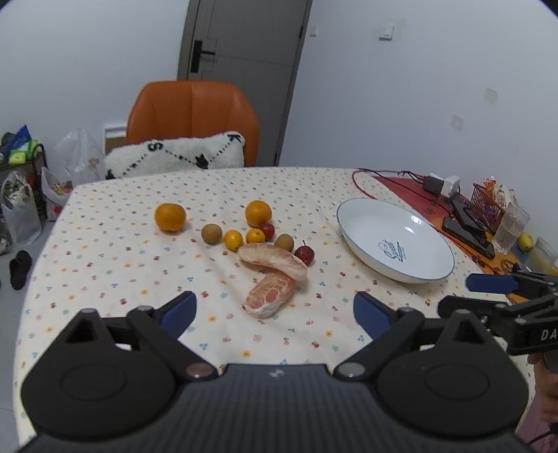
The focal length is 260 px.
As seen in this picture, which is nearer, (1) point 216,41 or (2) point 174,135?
(2) point 174,135

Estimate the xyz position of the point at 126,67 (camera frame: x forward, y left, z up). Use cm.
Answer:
(123.1, 97.9, 108.1)

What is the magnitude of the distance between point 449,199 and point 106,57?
2.005m

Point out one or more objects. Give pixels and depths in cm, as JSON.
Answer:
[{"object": "pomelo slices", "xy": [270, 279], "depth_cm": 28.4}, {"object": "desk", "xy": [105, 265], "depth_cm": 26.2}]

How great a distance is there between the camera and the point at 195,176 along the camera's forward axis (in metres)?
0.492

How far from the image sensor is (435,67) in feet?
2.630

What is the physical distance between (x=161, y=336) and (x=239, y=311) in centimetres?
18.2

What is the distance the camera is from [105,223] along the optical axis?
323 mm

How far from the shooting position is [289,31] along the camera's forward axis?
152.1 centimetres

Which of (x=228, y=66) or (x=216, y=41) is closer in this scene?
(x=216, y=41)

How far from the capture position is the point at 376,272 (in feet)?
1.118

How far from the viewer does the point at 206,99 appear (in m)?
0.839

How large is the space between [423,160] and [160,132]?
3.510ft

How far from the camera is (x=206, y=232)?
32.5 cm

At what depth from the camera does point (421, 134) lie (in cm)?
96.8

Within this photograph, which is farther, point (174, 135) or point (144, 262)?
point (174, 135)

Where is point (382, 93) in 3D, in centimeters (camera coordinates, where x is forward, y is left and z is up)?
(111.0, -54.3, 71.4)

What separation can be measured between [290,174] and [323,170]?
0.112 metres
